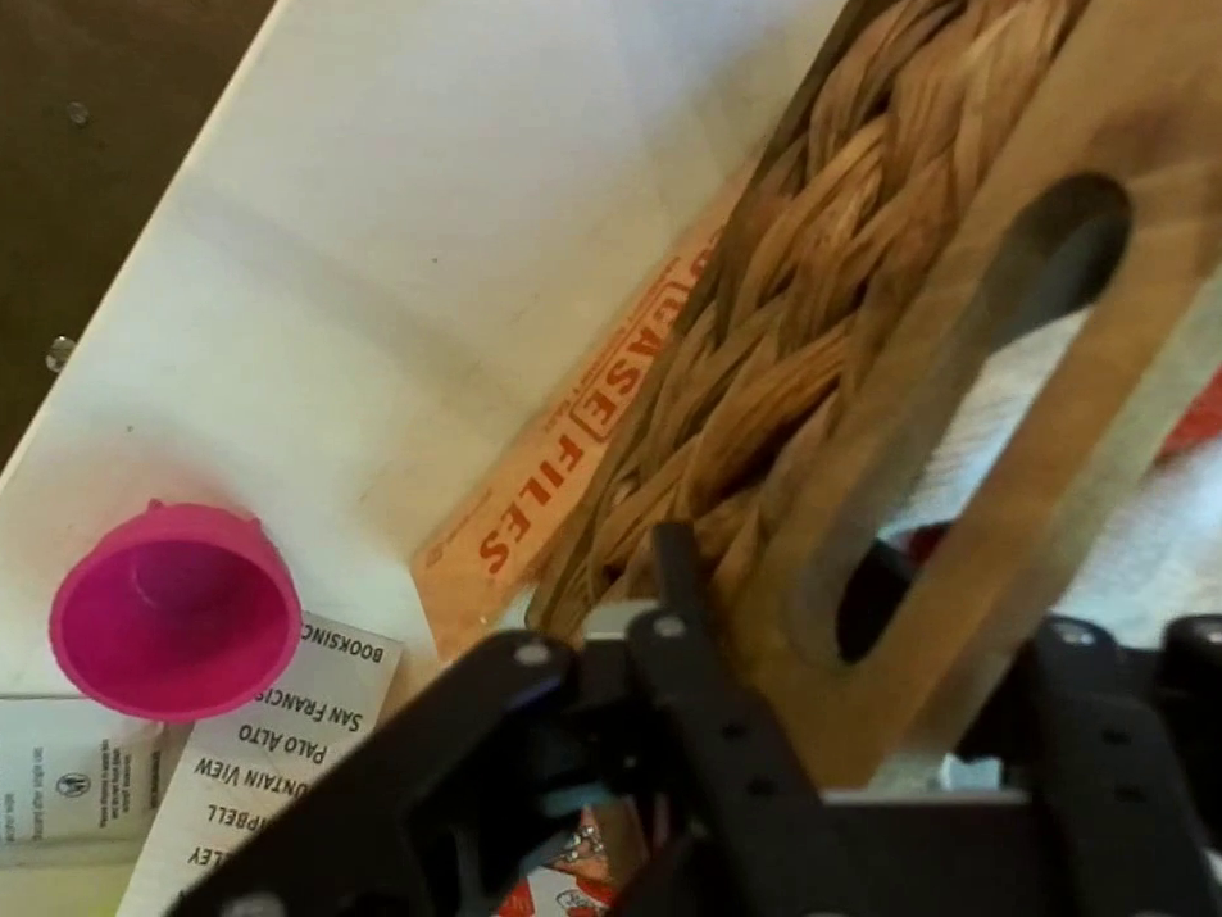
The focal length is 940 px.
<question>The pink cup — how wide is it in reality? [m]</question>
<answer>0.062</answer>
